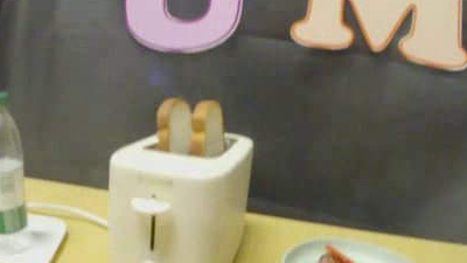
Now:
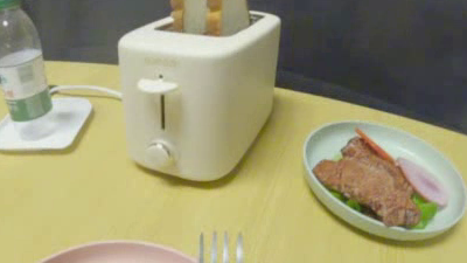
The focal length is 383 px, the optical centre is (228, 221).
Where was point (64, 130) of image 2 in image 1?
[39, 248]
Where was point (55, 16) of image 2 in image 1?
[23, 129]
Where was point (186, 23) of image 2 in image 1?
[170, 144]
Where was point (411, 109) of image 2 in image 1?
[366, 220]
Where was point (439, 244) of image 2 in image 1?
out of view
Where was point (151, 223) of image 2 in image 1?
out of view
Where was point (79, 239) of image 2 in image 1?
out of view
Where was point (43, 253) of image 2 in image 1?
out of view
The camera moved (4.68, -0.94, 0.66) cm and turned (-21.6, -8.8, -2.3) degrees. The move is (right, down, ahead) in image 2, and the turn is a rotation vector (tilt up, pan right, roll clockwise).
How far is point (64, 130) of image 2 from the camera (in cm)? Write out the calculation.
Same point in image 1: (39, 248)
Lens distortion: too large to triangulate
Estimated depth ≈ 47.3 cm
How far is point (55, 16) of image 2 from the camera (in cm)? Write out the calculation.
Same point in image 1: (23, 129)
Lens distortion: too large to triangulate
Estimated depth ≈ 68.1 cm
